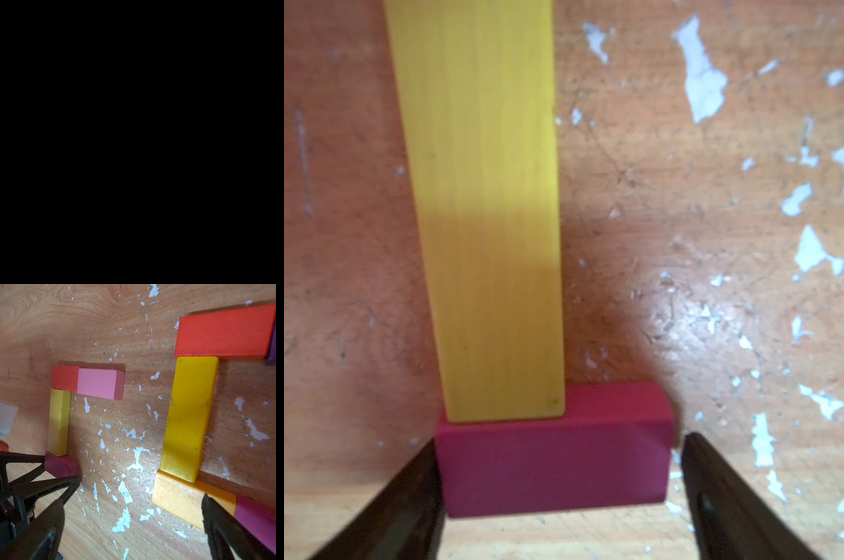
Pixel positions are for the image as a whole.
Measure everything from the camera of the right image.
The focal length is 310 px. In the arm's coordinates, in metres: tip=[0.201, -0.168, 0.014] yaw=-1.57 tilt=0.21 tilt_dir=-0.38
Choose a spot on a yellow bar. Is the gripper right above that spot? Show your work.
Yellow bar: at (487, 208)
Spot straight below the gripper: (563, 449)
Offset right in the image ~ -0.016 m
Offset up in the image ~ 0.069 m
Image right, in the arm's axes = (cos(yaw), sin(yaw)) = (cos(-1.57), sin(-1.57)) = (0.001, -1.000)
Image up, in the arm's axes = (-sin(yaw), cos(yaw)) = (1.000, 0.001)
Move = offset right * image right + offset up * image up = -0.016 * (0.001, -1.000) + 0.069 * (1.000, 0.001) = (0.069, 0.016) m
Target = tip + move = (0.201, -0.168) + (0.069, 0.016) = (0.270, -0.152) m
Length of the move = sqrt(0.069**2 + 0.016**2) = 0.071 m
Lined up (within 0.02 m)? 0.071 >= 0.02, so no
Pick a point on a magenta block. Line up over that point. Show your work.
Magenta block: at (553, 451)
Spot straight below the gripper: (563, 449)
Offset right in the image ~ -0.003 m
Offset up in the image ~ 0.011 m
Image right, in the arm's axes = (cos(yaw), sin(yaw)) = (cos(-1.57), sin(-1.57)) = (0.001, -1.000)
Image up, in the arm's axes = (-sin(yaw), cos(yaw)) = (1.000, 0.001)
Move = offset right * image right + offset up * image up = -0.003 * (0.001, -1.000) + 0.011 * (1.000, 0.001) = (0.011, 0.003) m
Target = tip + move = (0.201, -0.168) + (0.011, 0.003) = (0.212, -0.165) m
Length of the move = sqrt(0.011**2 + 0.003**2) = 0.011 m
Lined up before the move (within 0.02 m)? 0.011 < 0.02, so yes
